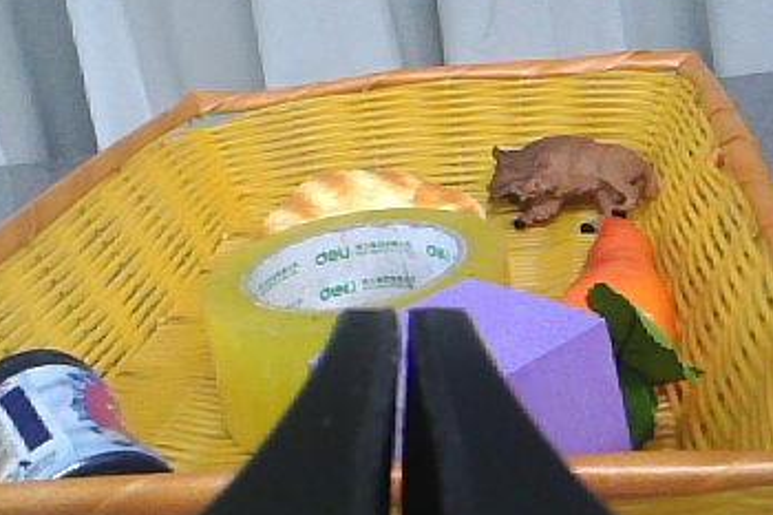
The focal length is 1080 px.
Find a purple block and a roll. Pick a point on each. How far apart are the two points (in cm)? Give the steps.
Purple block: pixel (548, 345), depth ≈ 27.8 cm
Roll: pixel (361, 259), depth ≈ 43.0 cm
Offset across the image ≈ 5.4 cm
Depth offset = 43.0 - 27.8 = 15.2 cm
Distance = sqrt(offset across the image^2 + depth offset^2) = sqrt(5.4^2 + 15.2^2) = 16.1 cm
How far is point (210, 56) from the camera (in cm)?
81.0
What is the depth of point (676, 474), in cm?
22.0
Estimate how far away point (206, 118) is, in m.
0.60
